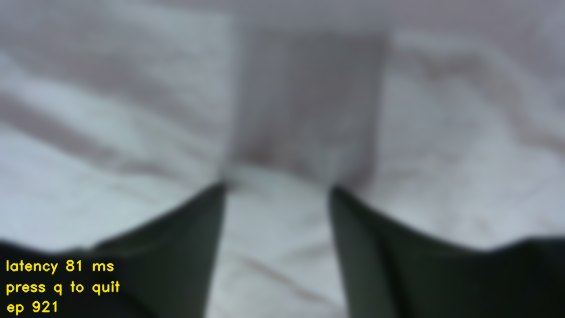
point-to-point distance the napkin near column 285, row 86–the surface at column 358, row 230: 6.9 cm
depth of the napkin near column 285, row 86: 12.8 cm
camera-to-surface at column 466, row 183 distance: 14.4 cm
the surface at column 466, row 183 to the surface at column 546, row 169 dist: 3.6 cm
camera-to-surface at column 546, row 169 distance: 13.7 cm
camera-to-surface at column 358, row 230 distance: 9.7 cm
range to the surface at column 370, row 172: 14.5 cm
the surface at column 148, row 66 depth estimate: 12.8 cm
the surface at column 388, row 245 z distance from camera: 7.2 cm
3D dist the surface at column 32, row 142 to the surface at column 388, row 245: 18.1 cm
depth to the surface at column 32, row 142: 15.1 cm
